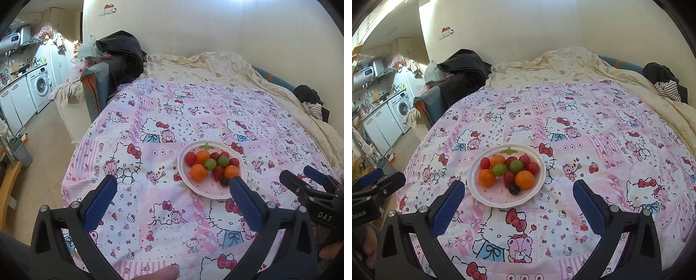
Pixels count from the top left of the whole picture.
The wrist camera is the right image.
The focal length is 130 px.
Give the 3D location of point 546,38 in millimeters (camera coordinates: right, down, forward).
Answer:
(325, -1221, 1167)

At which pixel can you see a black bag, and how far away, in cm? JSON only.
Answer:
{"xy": [461, 69], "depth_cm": 101.1}

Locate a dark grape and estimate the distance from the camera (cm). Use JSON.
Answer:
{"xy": [514, 189], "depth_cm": 28.7}

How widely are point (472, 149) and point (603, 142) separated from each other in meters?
0.404

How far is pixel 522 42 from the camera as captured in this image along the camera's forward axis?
1.222 metres

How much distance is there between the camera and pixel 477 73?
3.508ft

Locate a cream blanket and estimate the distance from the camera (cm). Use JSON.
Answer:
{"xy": [567, 64], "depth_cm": 112.8}

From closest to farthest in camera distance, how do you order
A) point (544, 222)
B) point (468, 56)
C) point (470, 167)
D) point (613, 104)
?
1. point (544, 222)
2. point (470, 167)
3. point (613, 104)
4. point (468, 56)

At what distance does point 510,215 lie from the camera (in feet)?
0.822

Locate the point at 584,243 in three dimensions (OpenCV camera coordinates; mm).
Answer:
(115, 175, 160)

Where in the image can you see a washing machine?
(402, 107)

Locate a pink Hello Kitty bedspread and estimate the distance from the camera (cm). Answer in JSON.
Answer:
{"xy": [599, 134], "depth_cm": 36.2}

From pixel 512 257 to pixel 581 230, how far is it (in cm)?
13.0

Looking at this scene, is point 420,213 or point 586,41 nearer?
point 420,213

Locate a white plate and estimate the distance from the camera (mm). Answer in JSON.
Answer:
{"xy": [493, 197], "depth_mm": 288}

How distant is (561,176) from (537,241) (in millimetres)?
168

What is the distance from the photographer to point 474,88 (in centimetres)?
109.4

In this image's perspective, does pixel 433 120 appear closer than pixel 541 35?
Yes

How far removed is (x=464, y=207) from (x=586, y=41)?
186.8 cm

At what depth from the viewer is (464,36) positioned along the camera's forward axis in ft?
3.598

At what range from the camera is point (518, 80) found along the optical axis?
3.404 feet

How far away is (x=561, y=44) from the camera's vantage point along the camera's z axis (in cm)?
118.9

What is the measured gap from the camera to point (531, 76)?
1.057m
